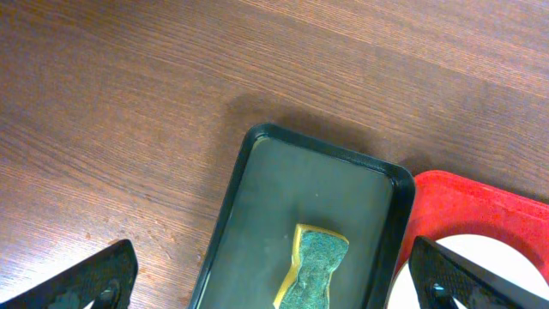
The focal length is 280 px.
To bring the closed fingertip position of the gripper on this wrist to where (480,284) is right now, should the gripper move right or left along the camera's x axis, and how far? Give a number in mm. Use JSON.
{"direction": "right", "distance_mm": 49}

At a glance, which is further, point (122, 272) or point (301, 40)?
point (301, 40)

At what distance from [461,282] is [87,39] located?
1.402 ft

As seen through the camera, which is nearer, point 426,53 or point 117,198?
point 117,198

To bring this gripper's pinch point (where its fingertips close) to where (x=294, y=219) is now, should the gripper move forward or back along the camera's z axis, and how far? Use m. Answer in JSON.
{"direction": "forward", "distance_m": 0.224}

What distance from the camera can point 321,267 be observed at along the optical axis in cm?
29.1

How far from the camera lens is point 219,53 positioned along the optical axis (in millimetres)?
346

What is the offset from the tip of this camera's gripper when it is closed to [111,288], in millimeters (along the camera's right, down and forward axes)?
(-47, 6, -14)

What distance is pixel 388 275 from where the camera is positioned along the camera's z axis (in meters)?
0.29

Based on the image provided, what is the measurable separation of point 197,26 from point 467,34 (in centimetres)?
35.2

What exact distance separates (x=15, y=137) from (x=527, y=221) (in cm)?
61.4

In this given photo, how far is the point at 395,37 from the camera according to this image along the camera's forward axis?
0.36 metres

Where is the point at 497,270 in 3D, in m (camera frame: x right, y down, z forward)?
(0.259, 0.135, 0.321)

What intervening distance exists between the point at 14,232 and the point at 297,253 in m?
0.32

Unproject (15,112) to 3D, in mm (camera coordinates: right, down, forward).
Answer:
(-308, -51, 326)

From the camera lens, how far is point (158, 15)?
0.35 meters

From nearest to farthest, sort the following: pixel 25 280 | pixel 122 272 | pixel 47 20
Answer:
pixel 122 272, pixel 25 280, pixel 47 20

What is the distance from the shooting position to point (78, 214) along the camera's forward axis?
31.3cm

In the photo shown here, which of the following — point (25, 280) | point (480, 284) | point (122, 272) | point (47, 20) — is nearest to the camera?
point (480, 284)

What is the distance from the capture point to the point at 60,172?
31.9 centimetres

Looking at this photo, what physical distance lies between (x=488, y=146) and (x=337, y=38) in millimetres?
233

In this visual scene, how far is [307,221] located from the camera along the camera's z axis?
1.049 feet

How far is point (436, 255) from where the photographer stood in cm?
8.1

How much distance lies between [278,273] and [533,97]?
0.39m

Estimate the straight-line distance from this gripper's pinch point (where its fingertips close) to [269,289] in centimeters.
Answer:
24.3

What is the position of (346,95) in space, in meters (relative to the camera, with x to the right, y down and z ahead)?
(0.089, -0.074, 0.345)

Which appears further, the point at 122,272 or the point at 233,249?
the point at 233,249
